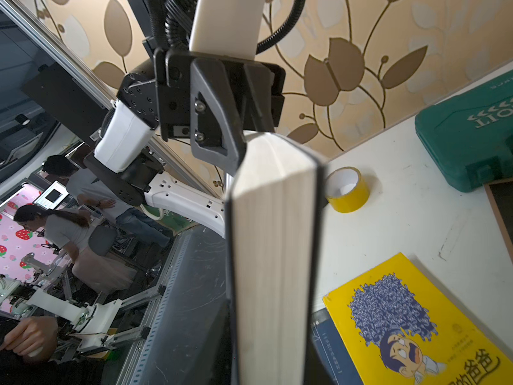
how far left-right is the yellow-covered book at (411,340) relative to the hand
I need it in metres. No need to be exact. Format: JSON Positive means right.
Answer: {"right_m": 0.20}
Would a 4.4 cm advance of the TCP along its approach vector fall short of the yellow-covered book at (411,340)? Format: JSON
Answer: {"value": true}
